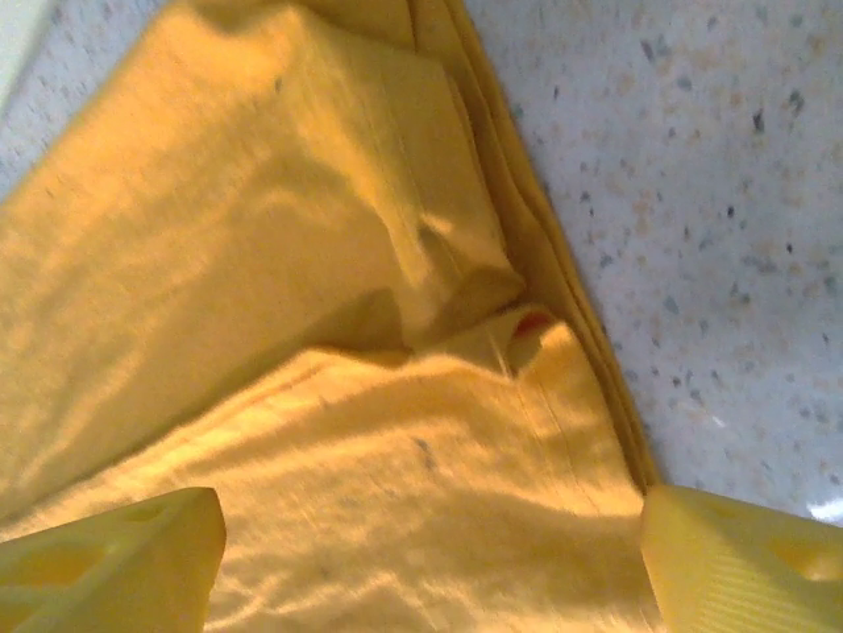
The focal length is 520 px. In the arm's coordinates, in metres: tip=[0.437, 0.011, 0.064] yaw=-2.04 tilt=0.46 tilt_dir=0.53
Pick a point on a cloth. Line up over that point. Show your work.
Cloth: at (277, 251)
Where the gripper would land: (501, 413)
Error right in the image ≈ -0.069 m
Error up in the image ≈ 0.041 m
Image right, in the arm's axes = (cos(yaw), sin(yaw)) = (cos(-2.04), sin(-2.04)) = (-0.452, -0.892)
Image up, in the arm's axes = (-sin(yaw), cos(yaw)) = (0.892, -0.452)
Move = error right · image right + error up · image up = -0.069 · (-0.452, -0.892) + 0.041 · (0.892, -0.452) = (0.068, 0.043) m
Goal = tip + move = (0.437, 0.011) + (0.068, 0.043) = (0.505, 0.054) m
Distance to move = √(0.068² + 0.043²) = 0.080 m
Lined up before the move (within 0.02 m)? 0.080 ≥ 0.02, so no
